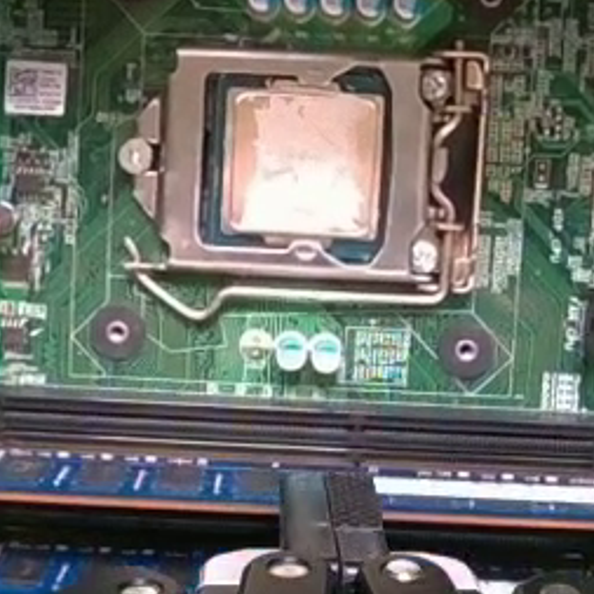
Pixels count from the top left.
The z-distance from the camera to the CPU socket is 8 inches.
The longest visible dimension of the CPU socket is 3 inches.
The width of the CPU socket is 2 inches.
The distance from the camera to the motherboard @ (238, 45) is 8 inches.
